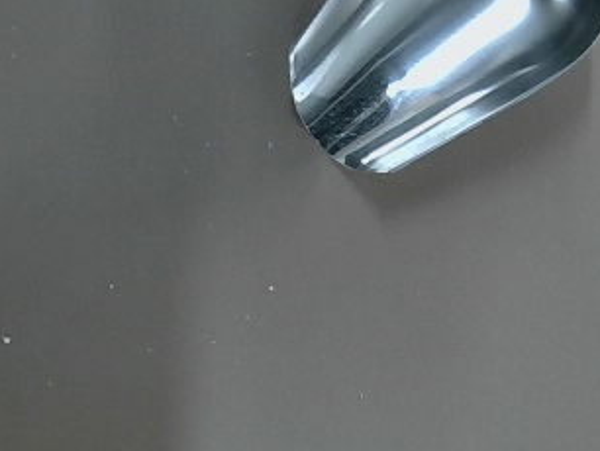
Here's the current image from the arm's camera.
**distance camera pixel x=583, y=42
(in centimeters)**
The camera is 36.7 cm from pixel x=583, y=42.

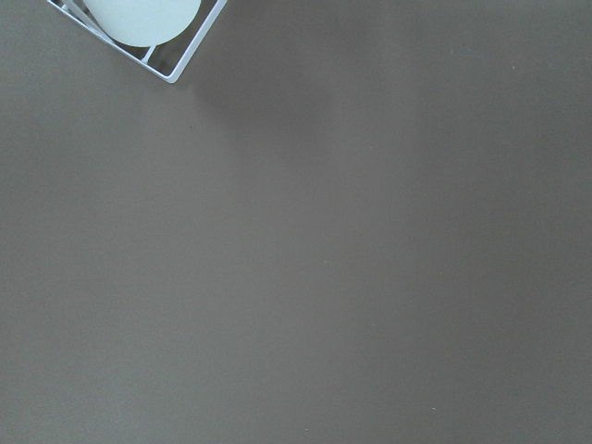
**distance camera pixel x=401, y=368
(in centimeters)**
The camera is 37.3 cm from pixel x=401, y=368.

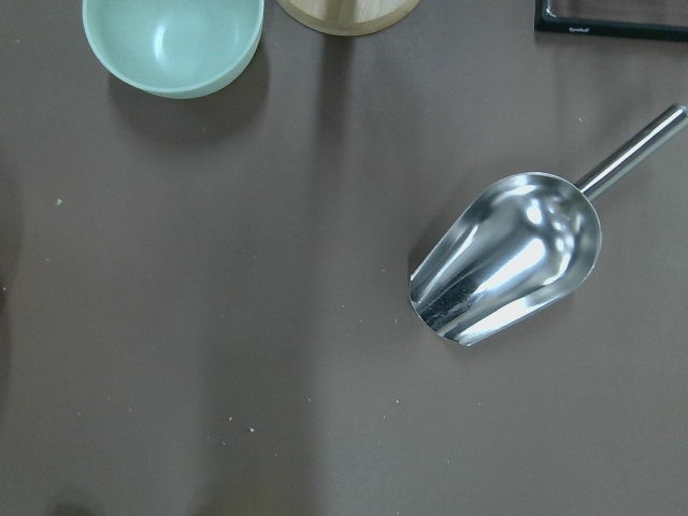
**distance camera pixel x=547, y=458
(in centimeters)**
The camera is 39.0 cm from pixel x=547, y=458.

